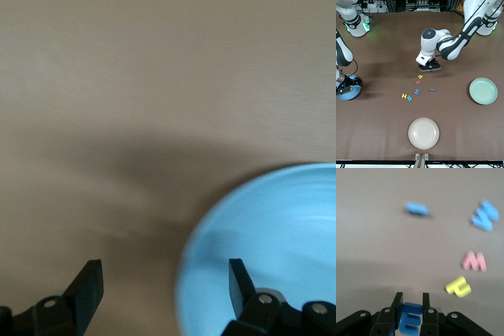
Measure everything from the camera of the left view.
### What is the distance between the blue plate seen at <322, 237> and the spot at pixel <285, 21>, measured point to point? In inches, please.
5.9

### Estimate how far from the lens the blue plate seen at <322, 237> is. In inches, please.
7.1

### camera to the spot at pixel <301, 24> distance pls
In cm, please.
17.5

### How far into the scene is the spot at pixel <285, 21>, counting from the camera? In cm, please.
17.8

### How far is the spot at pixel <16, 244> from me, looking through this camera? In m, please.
0.254

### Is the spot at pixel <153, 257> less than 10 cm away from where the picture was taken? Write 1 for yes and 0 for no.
0

